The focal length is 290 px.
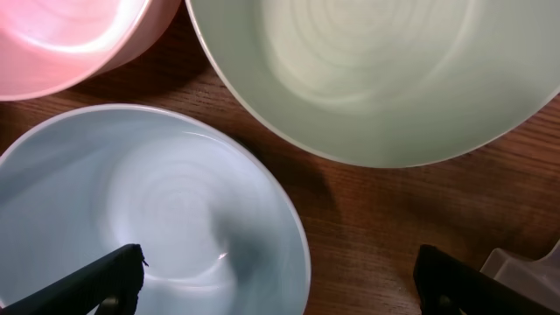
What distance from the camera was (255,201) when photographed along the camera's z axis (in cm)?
14.3

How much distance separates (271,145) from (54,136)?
83 mm

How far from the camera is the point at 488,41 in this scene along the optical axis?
10.6 centimetres

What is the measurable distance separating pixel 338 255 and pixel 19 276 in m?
0.140

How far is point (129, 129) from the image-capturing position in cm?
12.3

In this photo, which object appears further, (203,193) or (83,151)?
(203,193)

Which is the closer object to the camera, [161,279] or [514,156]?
[514,156]

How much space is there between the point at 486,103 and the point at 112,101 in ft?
0.504

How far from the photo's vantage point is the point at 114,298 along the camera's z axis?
82mm

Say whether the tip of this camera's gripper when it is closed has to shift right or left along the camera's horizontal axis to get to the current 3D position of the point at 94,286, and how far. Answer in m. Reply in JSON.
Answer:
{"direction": "left", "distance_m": 0.047}

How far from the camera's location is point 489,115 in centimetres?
9.0

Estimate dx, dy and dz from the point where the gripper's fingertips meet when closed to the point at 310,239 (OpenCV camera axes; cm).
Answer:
(1.6, 0.9, 5.4)

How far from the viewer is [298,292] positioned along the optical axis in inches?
4.13

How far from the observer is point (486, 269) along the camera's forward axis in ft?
0.485

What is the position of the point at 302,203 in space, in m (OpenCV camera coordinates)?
(0.011, 0.023, 0.144)

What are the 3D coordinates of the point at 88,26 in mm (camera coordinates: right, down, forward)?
(-85, -58, 124)

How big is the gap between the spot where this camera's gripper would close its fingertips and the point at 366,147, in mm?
48

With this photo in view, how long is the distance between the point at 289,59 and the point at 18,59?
112 mm

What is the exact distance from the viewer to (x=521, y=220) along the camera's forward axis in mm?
142

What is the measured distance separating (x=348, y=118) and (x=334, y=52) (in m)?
0.029

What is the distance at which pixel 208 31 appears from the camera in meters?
0.084

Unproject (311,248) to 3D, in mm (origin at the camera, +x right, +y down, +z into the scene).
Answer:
(16, 48, 150)

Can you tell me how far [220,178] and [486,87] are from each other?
11.6 cm

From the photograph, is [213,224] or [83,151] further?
[213,224]

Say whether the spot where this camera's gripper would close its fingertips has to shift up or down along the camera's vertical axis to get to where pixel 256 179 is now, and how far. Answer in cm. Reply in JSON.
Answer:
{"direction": "up", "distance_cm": 2.3}
